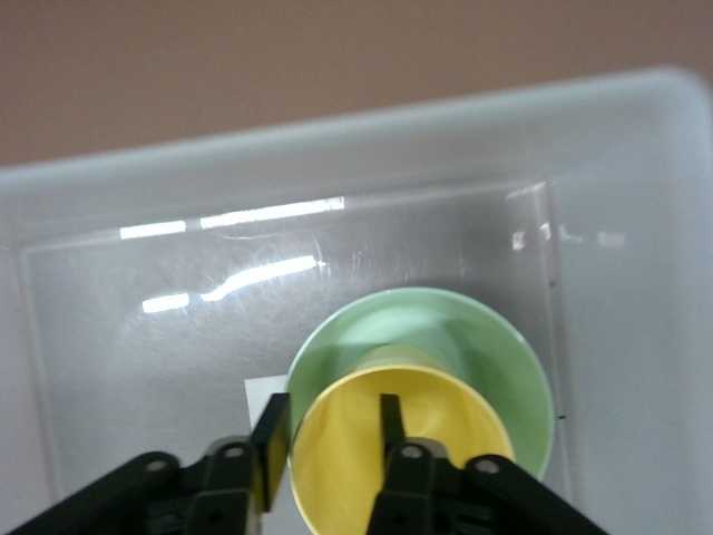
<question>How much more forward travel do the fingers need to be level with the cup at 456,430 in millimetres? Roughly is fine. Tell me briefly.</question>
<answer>About 24 millimetres along the axis.</answer>
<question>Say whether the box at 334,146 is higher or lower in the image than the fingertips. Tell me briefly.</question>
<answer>The box at 334,146 is higher in the image.</answer>
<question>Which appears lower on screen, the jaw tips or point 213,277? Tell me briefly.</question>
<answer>The jaw tips are lower in the photo.</answer>
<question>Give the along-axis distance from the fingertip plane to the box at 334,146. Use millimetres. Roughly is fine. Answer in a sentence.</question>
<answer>The box at 334,146 is 25 millimetres ahead.</answer>
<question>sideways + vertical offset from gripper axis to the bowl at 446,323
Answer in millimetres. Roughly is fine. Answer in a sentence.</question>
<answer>Go 51 millimetres right and 34 millimetres up.</answer>
